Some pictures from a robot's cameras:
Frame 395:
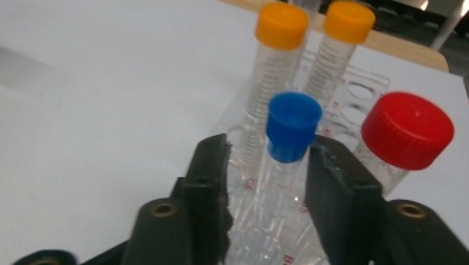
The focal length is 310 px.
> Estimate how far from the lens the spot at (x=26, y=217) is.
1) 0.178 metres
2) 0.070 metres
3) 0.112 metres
1
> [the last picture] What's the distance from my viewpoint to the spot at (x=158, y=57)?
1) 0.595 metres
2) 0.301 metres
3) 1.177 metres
2
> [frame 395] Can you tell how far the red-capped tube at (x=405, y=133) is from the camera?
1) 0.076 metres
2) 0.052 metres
1
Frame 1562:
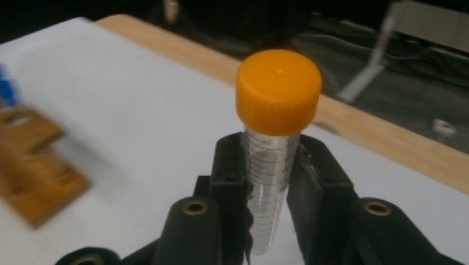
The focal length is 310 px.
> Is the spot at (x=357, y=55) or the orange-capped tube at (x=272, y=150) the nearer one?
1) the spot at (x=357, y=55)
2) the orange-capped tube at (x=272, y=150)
2
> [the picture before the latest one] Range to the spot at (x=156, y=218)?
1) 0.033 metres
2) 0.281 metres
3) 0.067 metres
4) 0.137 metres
3
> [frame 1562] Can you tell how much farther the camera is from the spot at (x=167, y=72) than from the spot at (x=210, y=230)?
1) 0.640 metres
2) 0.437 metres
2
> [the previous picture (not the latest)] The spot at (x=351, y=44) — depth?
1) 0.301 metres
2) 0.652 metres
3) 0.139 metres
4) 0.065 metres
3
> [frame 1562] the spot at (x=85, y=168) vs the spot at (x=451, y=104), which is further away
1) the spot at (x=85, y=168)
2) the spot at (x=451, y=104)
2
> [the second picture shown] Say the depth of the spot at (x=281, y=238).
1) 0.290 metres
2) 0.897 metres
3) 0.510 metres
1
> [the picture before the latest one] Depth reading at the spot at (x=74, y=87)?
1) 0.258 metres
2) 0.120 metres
1
